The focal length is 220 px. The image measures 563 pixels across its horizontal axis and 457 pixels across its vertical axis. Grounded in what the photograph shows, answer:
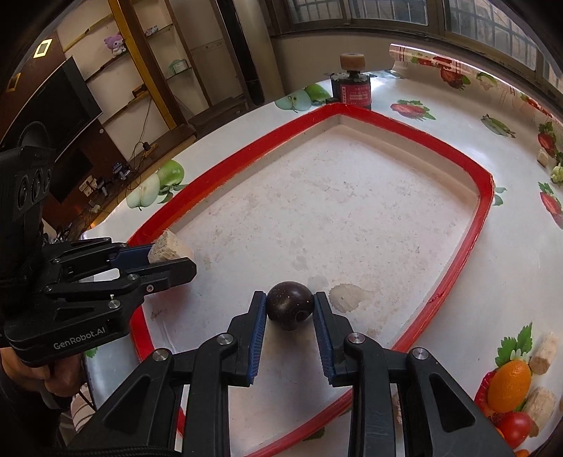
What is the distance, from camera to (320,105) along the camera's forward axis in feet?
0.94

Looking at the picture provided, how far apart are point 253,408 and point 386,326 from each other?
96 mm

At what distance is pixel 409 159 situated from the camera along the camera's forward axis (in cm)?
18.5

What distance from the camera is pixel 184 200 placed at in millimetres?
189

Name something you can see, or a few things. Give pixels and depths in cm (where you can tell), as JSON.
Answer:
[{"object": "tomato", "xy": [514, 430]}, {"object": "dark purple round fruit", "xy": [289, 309], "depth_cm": 11.0}]

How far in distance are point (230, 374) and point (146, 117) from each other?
2.10 metres

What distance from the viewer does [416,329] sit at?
0.293 ft

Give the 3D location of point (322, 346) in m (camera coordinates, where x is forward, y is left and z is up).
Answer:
(0.083, -0.015, -0.044)

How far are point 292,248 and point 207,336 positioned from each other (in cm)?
8.9

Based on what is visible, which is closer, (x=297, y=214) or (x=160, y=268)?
(x=160, y=268)

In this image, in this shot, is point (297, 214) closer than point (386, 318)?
No

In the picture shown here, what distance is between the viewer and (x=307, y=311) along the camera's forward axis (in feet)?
0.37

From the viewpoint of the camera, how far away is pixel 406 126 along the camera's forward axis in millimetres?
174

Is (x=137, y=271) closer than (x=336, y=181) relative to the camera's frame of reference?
Yes

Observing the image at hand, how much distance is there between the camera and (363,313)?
12.3cm

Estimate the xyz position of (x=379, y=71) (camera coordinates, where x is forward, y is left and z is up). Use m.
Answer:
(0.346, -0.211, 0.390)

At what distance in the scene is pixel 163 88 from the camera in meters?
1.22

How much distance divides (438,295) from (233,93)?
7.200 feet
